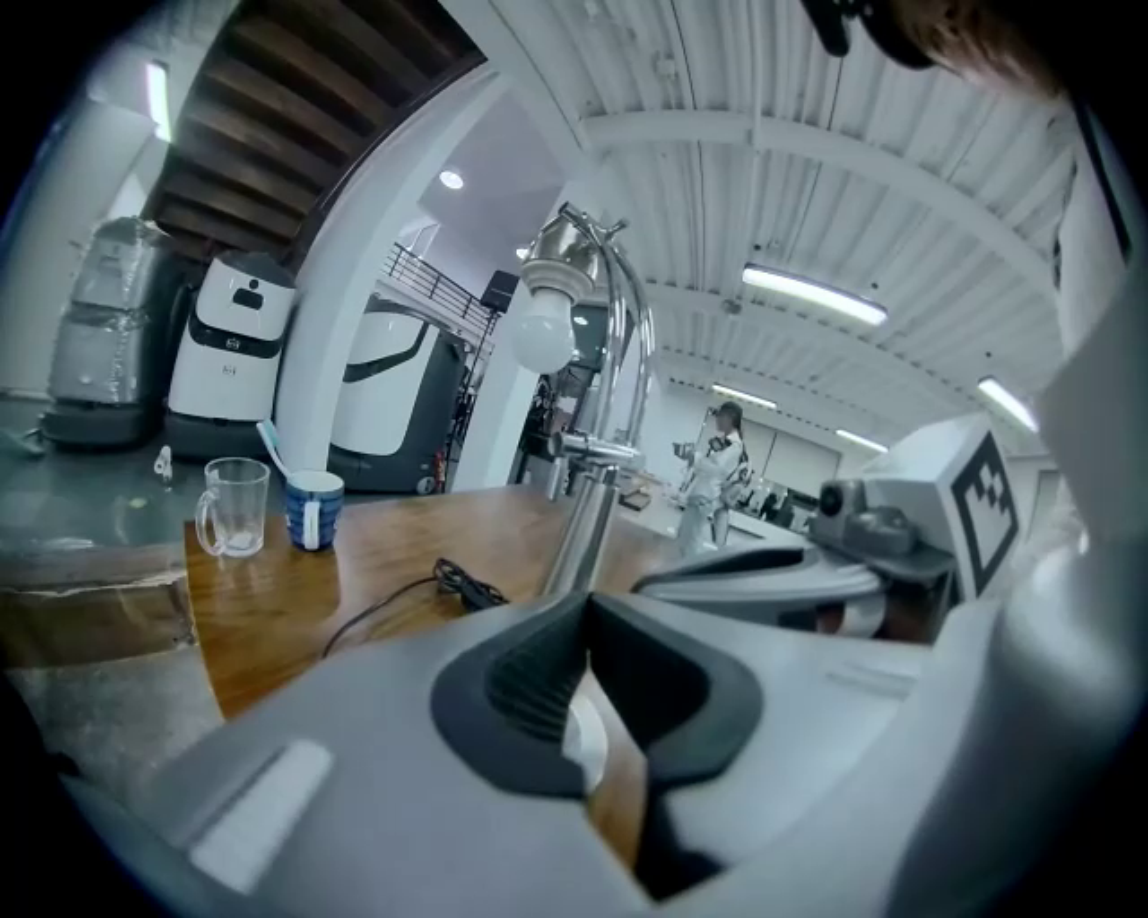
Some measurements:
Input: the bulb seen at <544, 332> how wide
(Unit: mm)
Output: 41 mm
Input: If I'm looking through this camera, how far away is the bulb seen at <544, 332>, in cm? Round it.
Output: 17 cm
